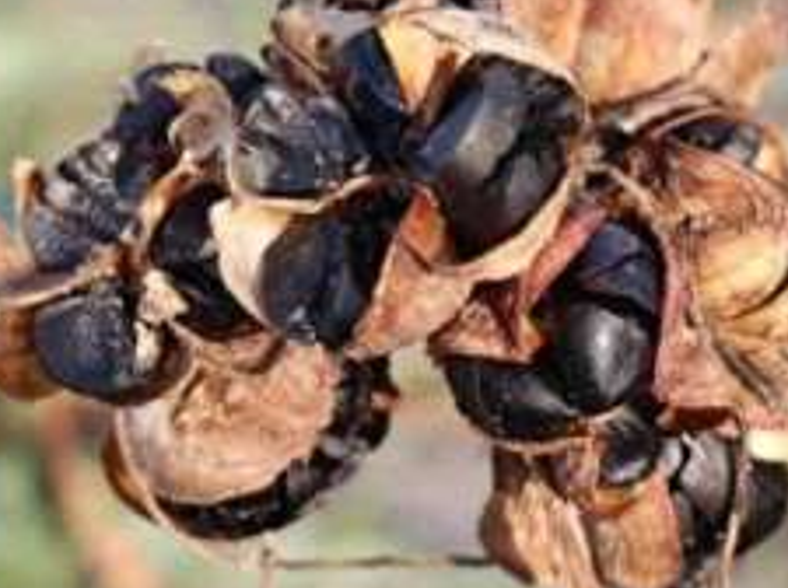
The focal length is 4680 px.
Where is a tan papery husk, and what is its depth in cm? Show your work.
Location: (229, 425)
Endpoints: (131, 467), (337, 379)
Apparent size = sqrt((337 - 131)^2 + (467 - 379)^2) = 224 px
Actual size ≈ 1.9 cm
Distance from the camera = focal length * actual size / apparent size = 4680 * 1.9 / 224 = 39.7 cm
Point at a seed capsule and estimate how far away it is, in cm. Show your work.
Location: (250, 442)
Endpoints: (113, 488), (394, 397)
Apparent size = sqrt((394 - 113)^2 + (488 - 397)^2) = 295 px
Actual size ≈ 2.5 cm
Distance from the camera = focal length * actual size / apparent size = 4680 * 2.5 / 295 = 39.7 cm
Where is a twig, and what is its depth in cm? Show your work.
Location: (383, 561)
Endpoints: (271, 565), (492, 561)
Apparent size = sqrt((492 - 271)^2 + (565 - 561)^2) = 221 px
Actual size ≈ 2.0 cm
Distance from the camera = focal length * actual size / apparent size = 4680 * 2.0 / 221 = 42.4 cm
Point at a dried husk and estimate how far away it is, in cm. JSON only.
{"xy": [744, 383], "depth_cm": 39.6}
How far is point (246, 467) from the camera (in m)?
0.392
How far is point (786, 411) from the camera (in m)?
0.397
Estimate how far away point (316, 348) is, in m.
0.384
